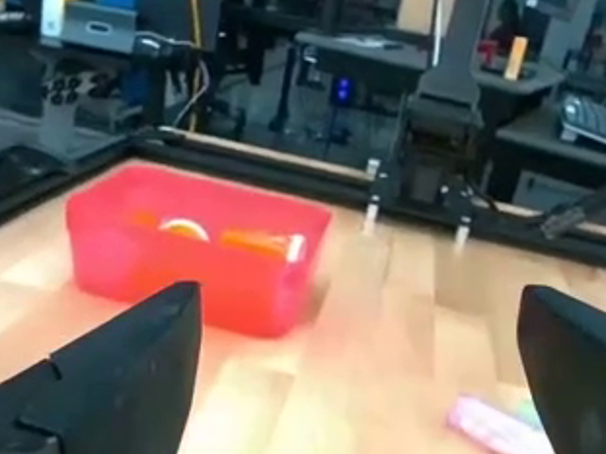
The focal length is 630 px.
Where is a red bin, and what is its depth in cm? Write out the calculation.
Location: (197, 256)
Edge pixels: (67, 218), (315, 277)
Size in the image = √((315 − 67)² + (277 − 218)²) = 255 px
Real size ≈ 18.0 cm
Depth = focal length × real size ÷ size in the image = 630 × 18.0 ÷ 255 = 44.5 cm
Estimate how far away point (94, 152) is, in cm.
70.6
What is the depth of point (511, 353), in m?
0.497
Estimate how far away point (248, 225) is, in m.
0.546
